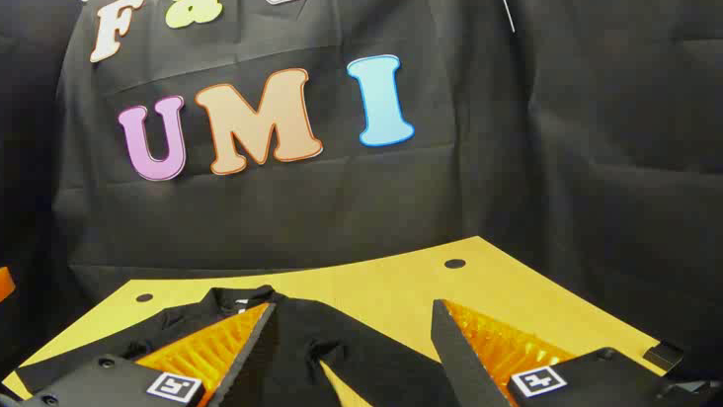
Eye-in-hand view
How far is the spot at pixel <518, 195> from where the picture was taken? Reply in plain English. The spot at pixel <518, 195> has a depth from the camera of 1063 mm.
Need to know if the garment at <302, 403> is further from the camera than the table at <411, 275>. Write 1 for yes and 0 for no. 0
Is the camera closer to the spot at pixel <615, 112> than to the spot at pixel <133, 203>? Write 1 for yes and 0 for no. 1
